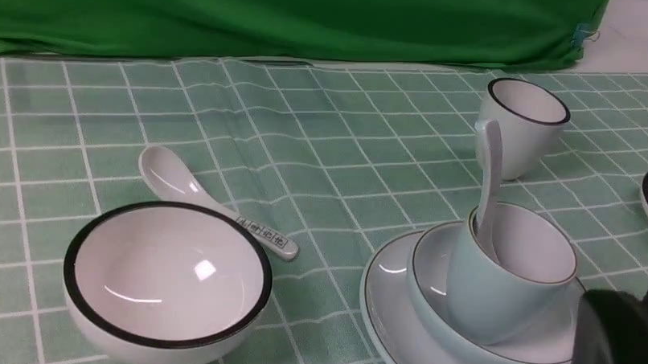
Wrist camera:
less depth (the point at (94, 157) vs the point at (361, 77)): the point at (94, 157)
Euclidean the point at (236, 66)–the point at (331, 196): 0.195 meters
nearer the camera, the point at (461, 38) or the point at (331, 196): the point at (331, 196)
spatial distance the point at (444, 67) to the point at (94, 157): 0.436 meters
